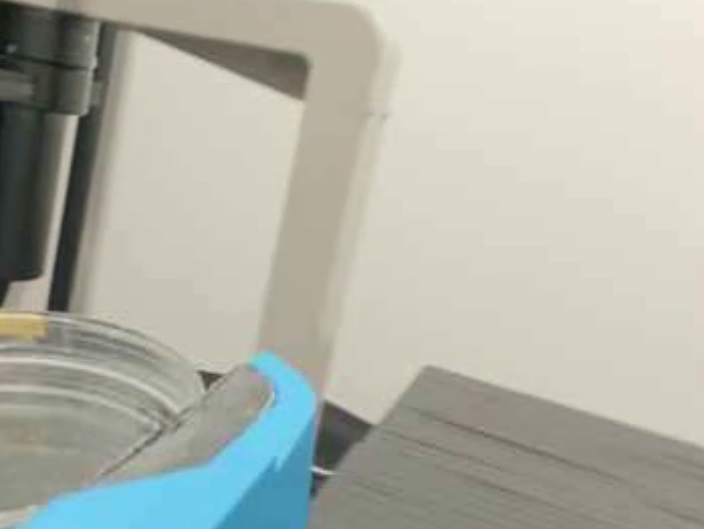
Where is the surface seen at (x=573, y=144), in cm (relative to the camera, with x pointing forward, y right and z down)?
(92.8, 21.4, -11.7)

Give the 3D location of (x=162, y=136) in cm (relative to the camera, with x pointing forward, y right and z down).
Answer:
(102.2, -21.5, -14.6)

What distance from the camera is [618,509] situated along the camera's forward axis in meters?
0.58

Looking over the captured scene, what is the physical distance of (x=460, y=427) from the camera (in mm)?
670

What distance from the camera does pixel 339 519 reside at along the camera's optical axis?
462 mm

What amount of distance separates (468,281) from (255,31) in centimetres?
67.9

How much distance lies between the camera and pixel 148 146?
3.369ft

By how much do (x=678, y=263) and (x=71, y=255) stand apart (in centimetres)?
63.9

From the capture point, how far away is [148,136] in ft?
3.37

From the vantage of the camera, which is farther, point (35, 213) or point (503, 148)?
point (503, 148)

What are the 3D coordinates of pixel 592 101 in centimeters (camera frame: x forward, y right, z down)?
(92.2, 22.9, -15.6)

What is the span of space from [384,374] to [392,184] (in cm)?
20.4

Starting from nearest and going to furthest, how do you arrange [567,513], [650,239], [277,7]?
[277,7]
[567,513]
[650,239]

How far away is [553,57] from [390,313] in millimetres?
302

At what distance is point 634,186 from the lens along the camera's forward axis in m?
0.92

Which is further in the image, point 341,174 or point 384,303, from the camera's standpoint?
point 384,303

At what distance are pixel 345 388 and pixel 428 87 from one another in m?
0.33

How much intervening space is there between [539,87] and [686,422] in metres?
0.35

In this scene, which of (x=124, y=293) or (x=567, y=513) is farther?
(x=124, y=293)

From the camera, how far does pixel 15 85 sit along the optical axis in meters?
0.32

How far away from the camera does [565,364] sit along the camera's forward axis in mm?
947

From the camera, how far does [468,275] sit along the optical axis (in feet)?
3.15

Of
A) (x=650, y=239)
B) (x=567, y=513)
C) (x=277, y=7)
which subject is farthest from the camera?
(x=650, y=239)
